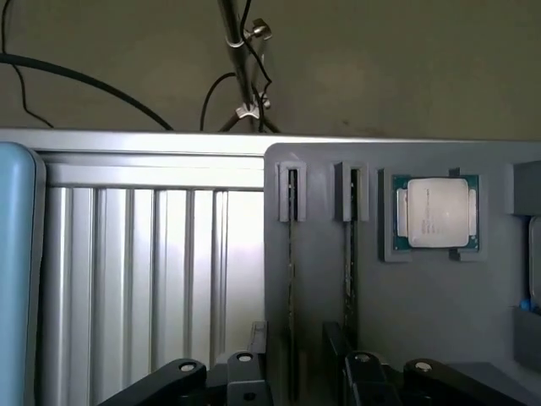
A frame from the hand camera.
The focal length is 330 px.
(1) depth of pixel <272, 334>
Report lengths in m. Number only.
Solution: 0.210
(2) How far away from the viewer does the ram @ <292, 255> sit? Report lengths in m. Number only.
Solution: 0.212
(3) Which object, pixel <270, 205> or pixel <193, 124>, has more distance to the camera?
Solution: pixel <193, 124>
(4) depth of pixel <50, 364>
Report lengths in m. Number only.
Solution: 0.216
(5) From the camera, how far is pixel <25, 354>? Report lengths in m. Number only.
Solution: 0.191
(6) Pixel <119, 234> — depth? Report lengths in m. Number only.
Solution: 0.219
